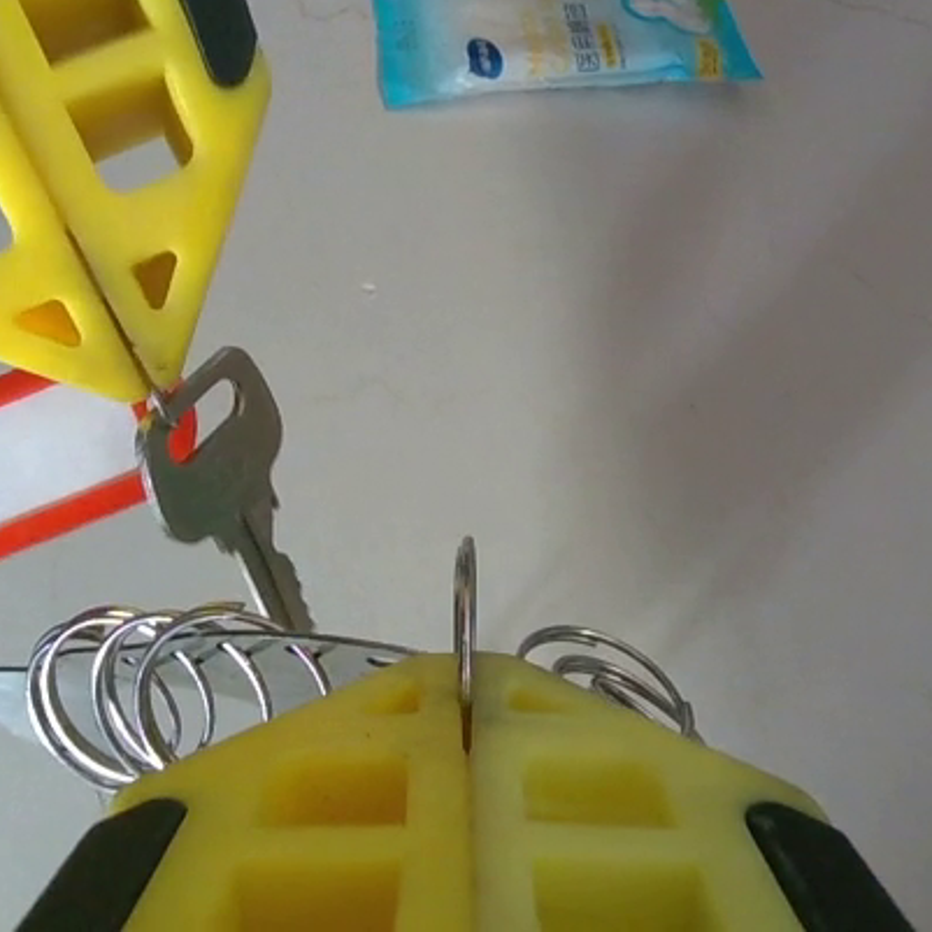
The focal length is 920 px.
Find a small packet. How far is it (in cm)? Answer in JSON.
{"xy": [461, 31], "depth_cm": 42.1}
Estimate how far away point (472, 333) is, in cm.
35.0
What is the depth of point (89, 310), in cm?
9.4
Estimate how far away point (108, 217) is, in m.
0.091
